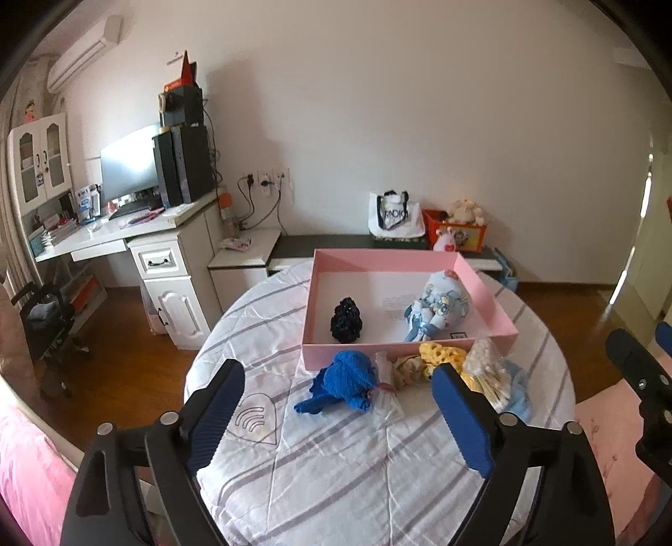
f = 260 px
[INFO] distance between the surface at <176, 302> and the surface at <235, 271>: 0.4 m
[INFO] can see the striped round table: YES
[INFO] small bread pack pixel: not in this picture
